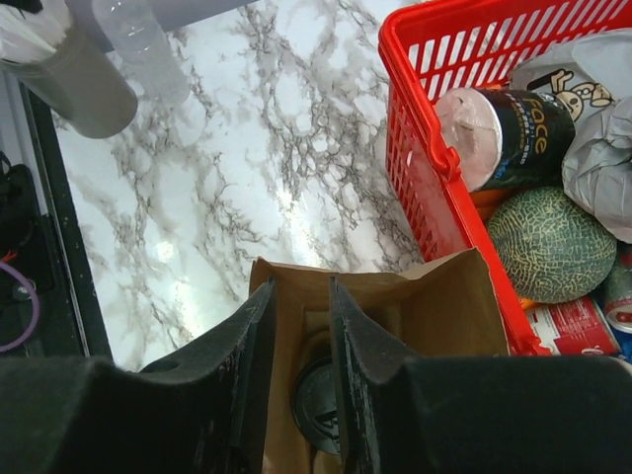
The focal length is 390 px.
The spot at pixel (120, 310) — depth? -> ~0.506m.
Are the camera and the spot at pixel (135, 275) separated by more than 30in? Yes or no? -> No.
